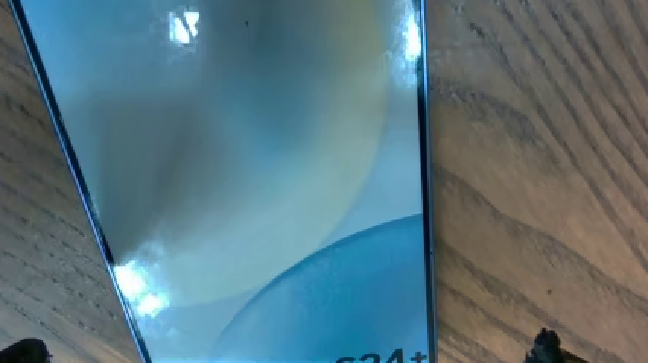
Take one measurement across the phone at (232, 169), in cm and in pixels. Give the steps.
Real size ≈ 7.6 cm
Edges: (74, 174), (428, 163)
Size in the image = √((428 - 74)² + (174 - 163)²) = 354 px
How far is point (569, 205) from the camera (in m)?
0.127
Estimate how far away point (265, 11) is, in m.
0.093
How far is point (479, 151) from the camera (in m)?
0.119
